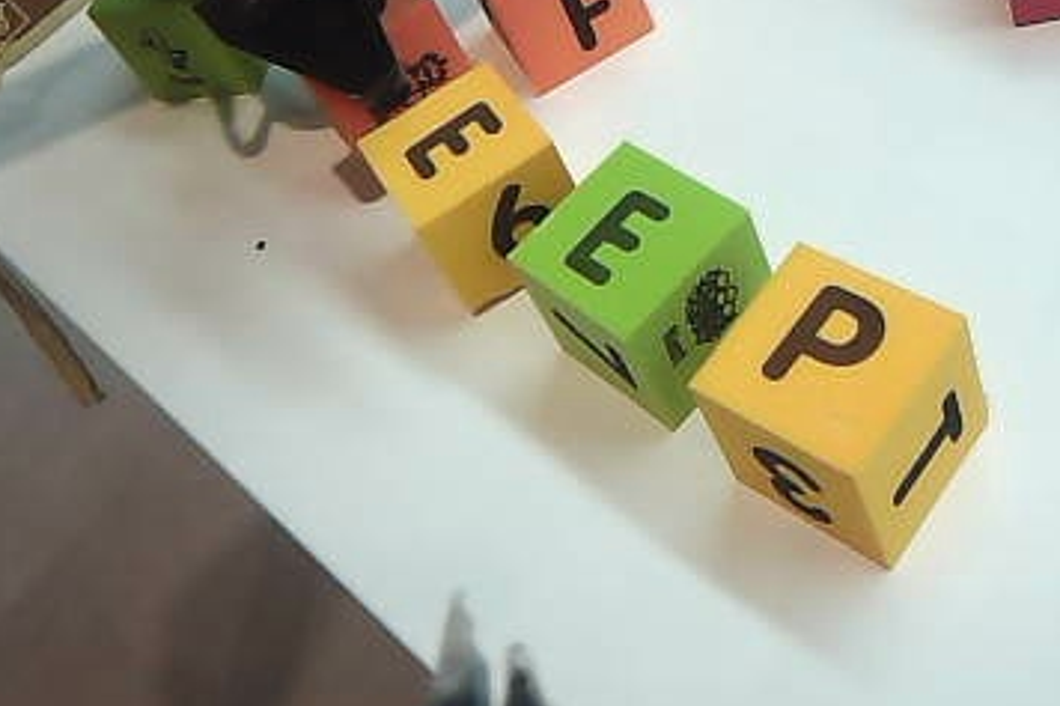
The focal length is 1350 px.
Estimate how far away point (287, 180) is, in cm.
51.1
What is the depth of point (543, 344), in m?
0.424
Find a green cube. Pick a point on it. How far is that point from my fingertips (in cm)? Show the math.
Where the fingertips would meet: pixel (492, 692), depth ≈ 9.6 cm
Green cube: pixel (644, 266), depth ≈ 36.6 cm
Ahead = object depth - fingertip depth = 36.6 - 9.6 = 27.0 cm
Right of the fingertips ≈ 1.6 cm
Down from the fingertips ≈ -1.0 cm
Straight-line distance = √(ahead² + right² + down²) = √(27.0² + 1.6² + (-1.0)²) = 27.1 cm
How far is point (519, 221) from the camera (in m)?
0.420
